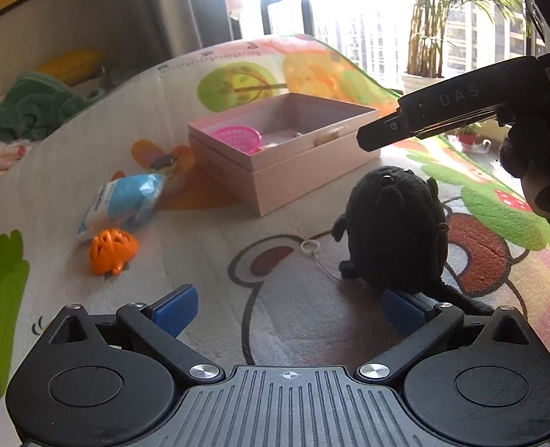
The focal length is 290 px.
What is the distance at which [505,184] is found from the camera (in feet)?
1.066

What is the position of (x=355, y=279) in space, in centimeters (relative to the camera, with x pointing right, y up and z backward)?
(6.3, -4.4, -21.9)

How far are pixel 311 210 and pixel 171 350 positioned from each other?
9.64 inches

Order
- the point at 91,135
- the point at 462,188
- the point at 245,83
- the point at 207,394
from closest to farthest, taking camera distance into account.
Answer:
the point at 207,394 → the point at 462,188 → the point at 91,135 → the point at 245,83

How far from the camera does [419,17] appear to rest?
1224 mm

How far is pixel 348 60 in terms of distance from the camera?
626mm

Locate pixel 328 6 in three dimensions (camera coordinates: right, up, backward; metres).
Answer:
(0.469, 2.003, -2.086)

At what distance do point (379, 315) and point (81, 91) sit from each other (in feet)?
3.527

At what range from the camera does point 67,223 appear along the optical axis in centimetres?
35.1

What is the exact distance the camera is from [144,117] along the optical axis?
431 millimetres

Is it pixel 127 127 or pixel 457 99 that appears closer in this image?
pixel 457 99

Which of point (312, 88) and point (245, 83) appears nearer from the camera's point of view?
point (245, 83)

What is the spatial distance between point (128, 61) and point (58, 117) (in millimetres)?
345

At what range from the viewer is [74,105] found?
69.2cm

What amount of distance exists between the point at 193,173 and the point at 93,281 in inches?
8.67

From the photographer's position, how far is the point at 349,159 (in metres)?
0.341

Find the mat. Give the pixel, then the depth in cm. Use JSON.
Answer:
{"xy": [211, 240], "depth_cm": 28.4}

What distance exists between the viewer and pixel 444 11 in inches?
43.63
